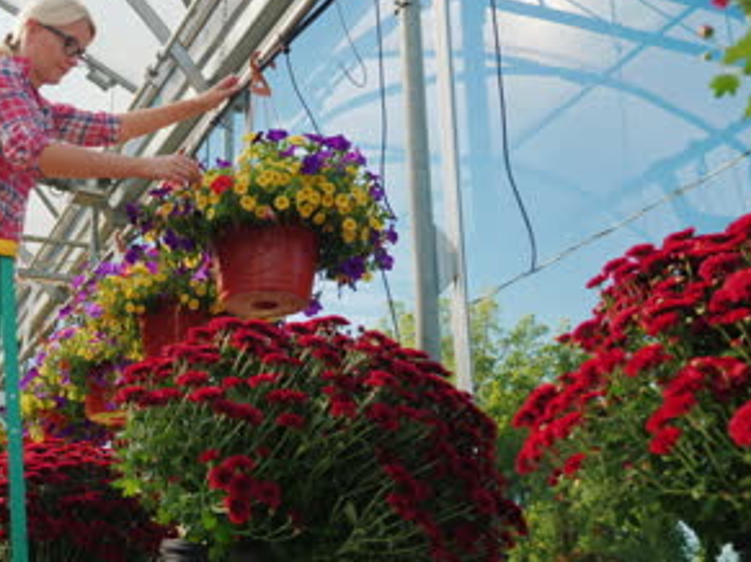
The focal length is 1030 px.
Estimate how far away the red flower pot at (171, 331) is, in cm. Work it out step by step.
Edge pixels: (143, 353), (211, 313)
Real size ≈ 24.6 cm
Apparent size = √((211 - 143)² + (353 - 313)²) = 79 px
Distance = focal length · real size / apparent size = 1030 · 24.6 / 79 = 320.7 cm
